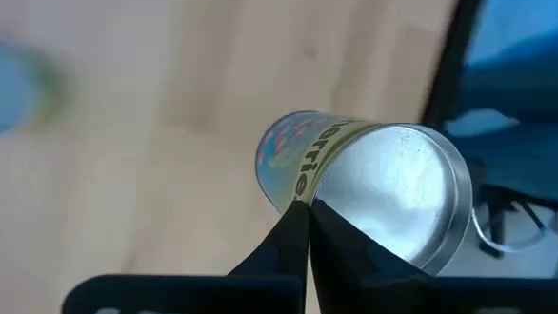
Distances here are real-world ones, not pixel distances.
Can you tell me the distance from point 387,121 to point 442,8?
4.69 inches

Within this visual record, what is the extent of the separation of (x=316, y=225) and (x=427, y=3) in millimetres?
289

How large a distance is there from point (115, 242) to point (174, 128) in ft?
0.351

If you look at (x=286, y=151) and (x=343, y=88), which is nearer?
(x=286, y=151)

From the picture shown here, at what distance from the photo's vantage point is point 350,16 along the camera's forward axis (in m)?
0.271

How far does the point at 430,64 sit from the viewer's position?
0.301 meters

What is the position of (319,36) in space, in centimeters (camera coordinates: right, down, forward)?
(3.5, -10.4, 26.7)

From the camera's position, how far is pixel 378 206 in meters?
0.124

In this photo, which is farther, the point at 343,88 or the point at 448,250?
the point at 343,88

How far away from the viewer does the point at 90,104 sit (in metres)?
0.231

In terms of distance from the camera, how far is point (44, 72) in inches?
8.08

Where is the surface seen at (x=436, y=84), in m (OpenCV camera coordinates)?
(0.155, -0.072, 0.303)

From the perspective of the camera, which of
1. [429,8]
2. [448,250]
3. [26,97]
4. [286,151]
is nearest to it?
[448,250]

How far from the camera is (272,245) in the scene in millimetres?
71

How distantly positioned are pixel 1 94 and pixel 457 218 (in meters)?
0.267

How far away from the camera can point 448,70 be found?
30.2 centimetres

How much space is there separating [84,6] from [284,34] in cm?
15.0

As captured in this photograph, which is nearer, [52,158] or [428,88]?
[52,158]

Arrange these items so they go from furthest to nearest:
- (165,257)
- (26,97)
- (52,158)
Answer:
(165,257) > (52,158) > (26,97)

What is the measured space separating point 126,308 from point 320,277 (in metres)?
0.058

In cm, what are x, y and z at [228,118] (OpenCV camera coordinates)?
(-4.3, -3.2, 25.9)

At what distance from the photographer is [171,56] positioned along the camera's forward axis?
240mm

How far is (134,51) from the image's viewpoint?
233mm
